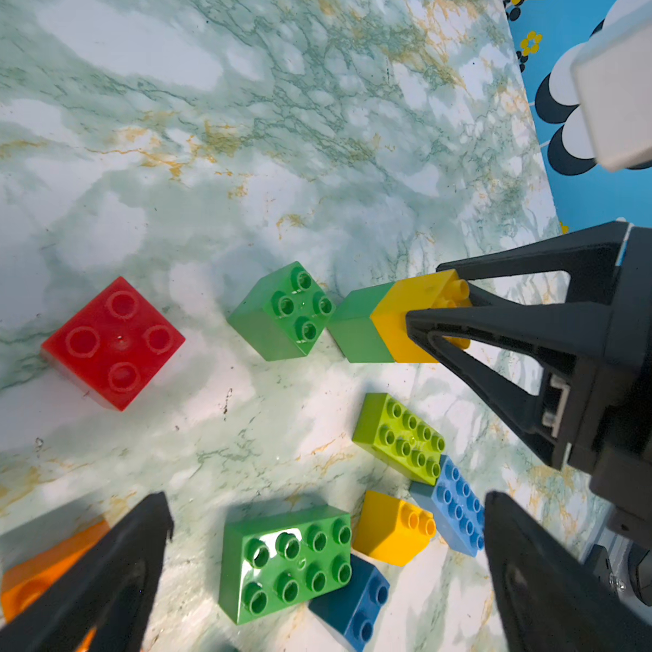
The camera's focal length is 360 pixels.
To center on the red brick located at x=114, y=342, the arm must translate left.
For the fingers to point right at the red brick located at x=114, y=342, the wrist-cam view says move up.
Along the tool axis, the red brick located at x=114, y=342 sits beyond the tool tip by 4.4 cm.
